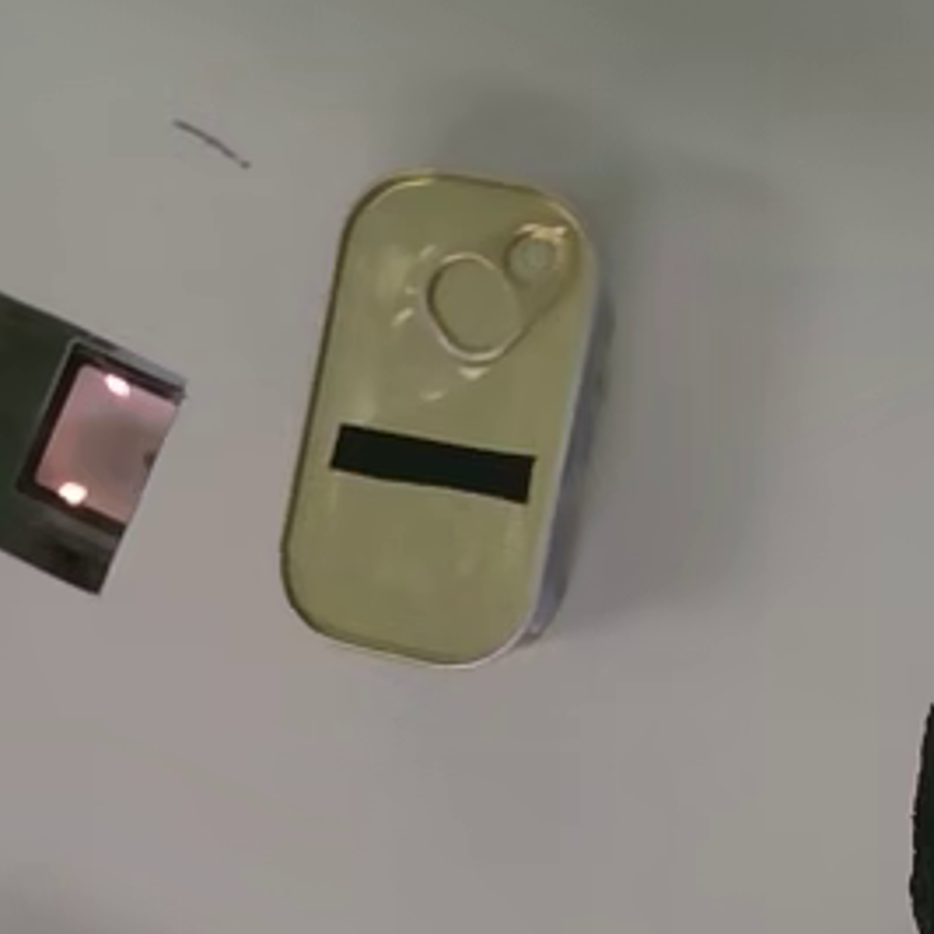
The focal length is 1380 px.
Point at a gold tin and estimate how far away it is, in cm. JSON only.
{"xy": [453, 404], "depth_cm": 28.5}
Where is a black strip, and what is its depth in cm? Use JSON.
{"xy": [369, 453], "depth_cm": 28.7}
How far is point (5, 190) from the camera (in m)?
0.35
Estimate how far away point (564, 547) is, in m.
0.32
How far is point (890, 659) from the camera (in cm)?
32.0
